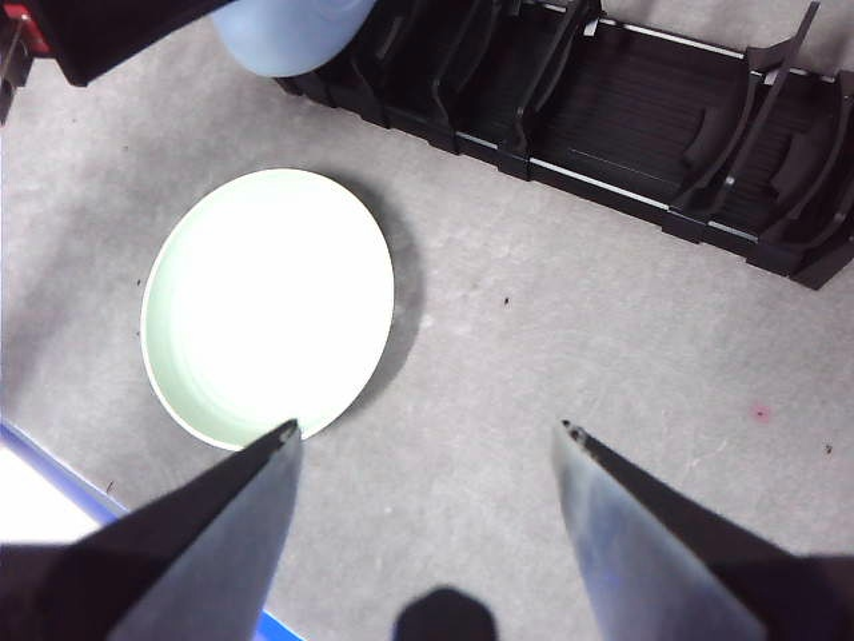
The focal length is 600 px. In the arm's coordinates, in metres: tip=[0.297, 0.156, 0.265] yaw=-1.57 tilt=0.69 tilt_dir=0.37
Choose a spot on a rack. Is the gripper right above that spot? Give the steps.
Rack: pixel (627, 107)
Going straight down, the gripper lands at: (551, 466)
Offset right in the picture ≈ 0.058 m
Offset up in the picture ≈ 0.222 m
Picture right, in the arm's axes = (cos(yaw), sin(yaw)) = (cos(-1.57), sin(-1.57)) = (0.001, -1.000)
Picture up, in the arm's axes = (-sin(yaw), cos(yaw)) = (1.000, 0.001)
Move = offset right × picture right + offset up × picture up = 0.058 × (0.001, -1.000) + 0.222 × (1.000, 0.001) = (0.222, -0.058) m
Goal = tip + move = (0.297, 0.156) + (0.222, -0.058) = (0.519, 0.098) m
Length of the move = √(0.222² + (-0.058)²) = 0.229 m
Lined up (within 0.02 m)? 0.229 ≥ 0.02, so no
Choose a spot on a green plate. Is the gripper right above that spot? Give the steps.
Green plate: pixel (266, 301)
Going straight down, the gripper lands at: (551, 466)
Offset right in the picture ≈ -0.204 m
Offset up in the picture ≈ 0.118 m
Picture right, in the arm's axes = (cos(yaw), sin(yaw)) = (cos(-1.57), sin(-1.57)) = (0.001, -1.000)
Picture up, in the arm's axes = (-sin(yaw), cos(yaw)) = (1.000, 0.001)
Move = offset right × picture right + offset up × picture up = -0.204 × (0.001, -1.000) + 0.118 × (1.000, 0.001) = (0.118, 0.204) m
Goal = tip + move = (0.297, 0.156) + (0.118, 0.204) = (0.415, 0.360) m
Length of the move = √(0.118² + 0.204²) = 0.236 m
Lined up (within 0.02 m)? 0.236 ≥ 0.02, so no
